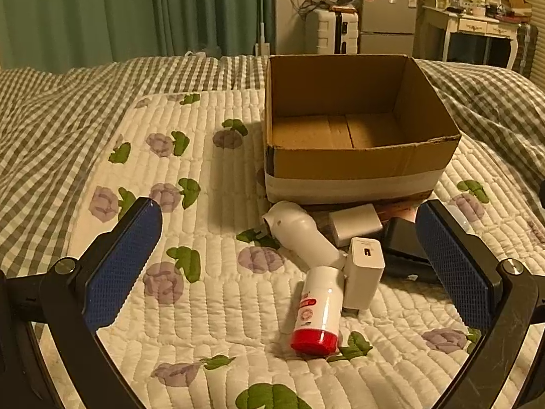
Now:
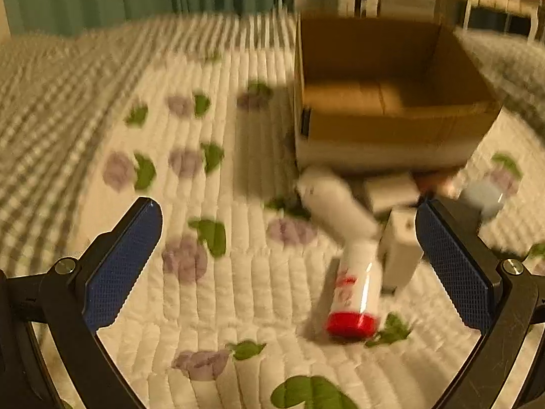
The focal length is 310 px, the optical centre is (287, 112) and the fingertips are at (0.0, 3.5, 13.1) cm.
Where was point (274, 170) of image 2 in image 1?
[246, 204]
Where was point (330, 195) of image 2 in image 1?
[295, 226]
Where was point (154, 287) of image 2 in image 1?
[136, 308]
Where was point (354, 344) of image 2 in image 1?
[316, 360]
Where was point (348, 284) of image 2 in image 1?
[308, 305]
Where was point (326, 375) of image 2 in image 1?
[287, 384]
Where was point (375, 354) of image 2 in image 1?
[334, 367]
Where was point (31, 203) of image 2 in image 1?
[25, 230]
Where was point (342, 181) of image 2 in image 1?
[306, 213]
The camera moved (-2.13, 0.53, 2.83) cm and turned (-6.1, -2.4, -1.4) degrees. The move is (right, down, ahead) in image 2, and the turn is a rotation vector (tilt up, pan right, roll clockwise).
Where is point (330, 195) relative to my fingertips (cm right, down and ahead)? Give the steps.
Match in image 1: (295, 226)
Lens distortion: small
Without the rotation = (295, 226) rotated by (6.1, 2.4, 1.4) degrees = (305, 190)
Disparity in x = 305 − 330 = -25 px
Pixels from centre = 305 − 287 = 18 px
Depth = (focal length × move right − pixels from centre × move ahead) / disparity = (310 × (-2.13) − 18 × 2.83) / (-25) = (-660.3 − 50.94) / (-25) = -711.24 / (-25) = 28.4 cm
Right of the camera ≈ 4.0 cm
Down from the camera ≈ 7.8 cm
Offset = (right, down, depth) − fingertips = (4.0, 7.8, 28.4) − (0.0, 3.5, 13.1) = (4.0, 4.3, 15.3) cm
Between the fingers? no
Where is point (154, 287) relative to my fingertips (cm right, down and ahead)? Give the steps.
Match in image 1: (136, 308)
Lens distortion: too large to triangulate
Depth ≈ 20.4 cm
Right of the camera ≈ -10.7 cm
Down from the camera ≈ 14.1 cm
Offset = (right, down, depth) − fingertips = (-10.7, 14.1, 20.4) − (0.0, 3.5, 13.1) = (-10.7, 10.6, 7.3) cm
Between the fingers? no
